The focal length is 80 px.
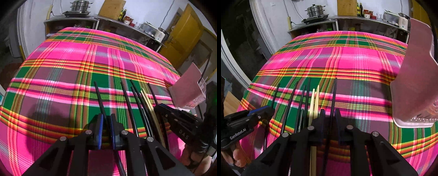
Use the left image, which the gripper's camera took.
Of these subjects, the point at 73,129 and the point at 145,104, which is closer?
the point at 73,129

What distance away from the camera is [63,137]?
0.067m

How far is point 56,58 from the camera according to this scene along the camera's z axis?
163mm

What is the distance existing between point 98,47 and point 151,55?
309 millimetres

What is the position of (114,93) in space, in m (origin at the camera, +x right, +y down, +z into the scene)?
(0.014, -0.003, 0.159)

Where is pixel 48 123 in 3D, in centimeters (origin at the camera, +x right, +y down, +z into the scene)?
(-8.7, 4.3, 9.5)

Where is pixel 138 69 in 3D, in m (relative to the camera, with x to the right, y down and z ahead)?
(0.091, -0.074, 0.228)

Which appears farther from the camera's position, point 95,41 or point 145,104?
point 95,41

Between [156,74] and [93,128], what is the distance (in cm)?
27.4

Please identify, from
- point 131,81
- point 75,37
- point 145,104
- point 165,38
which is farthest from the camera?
point 165,38

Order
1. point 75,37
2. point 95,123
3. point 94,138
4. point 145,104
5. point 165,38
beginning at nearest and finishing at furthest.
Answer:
point 94,138, point 95,123, point 145,104, point 75,37, point 165,38

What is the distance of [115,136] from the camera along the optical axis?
7.5cm

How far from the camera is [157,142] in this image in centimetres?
5.7

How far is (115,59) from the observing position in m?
0.221

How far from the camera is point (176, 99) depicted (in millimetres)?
208

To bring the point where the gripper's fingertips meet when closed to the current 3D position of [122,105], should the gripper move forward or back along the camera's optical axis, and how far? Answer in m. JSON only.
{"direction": "forward", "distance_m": 0.019}

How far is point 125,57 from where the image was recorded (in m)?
0.247

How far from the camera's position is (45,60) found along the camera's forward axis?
0.490ft

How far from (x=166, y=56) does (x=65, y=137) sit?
1831 millimetres

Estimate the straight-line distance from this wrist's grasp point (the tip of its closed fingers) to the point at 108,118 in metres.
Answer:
0.004

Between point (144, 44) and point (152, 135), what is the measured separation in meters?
1.664

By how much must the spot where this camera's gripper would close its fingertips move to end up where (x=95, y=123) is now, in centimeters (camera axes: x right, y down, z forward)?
(-1.4, 0.1, -3.3)

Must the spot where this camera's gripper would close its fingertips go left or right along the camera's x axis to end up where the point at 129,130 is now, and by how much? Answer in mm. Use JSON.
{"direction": "right", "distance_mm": 37}

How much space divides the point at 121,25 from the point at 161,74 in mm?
1301

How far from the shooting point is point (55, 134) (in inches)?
3.61

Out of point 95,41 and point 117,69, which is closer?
point 117,69

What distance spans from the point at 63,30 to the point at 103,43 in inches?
9.72
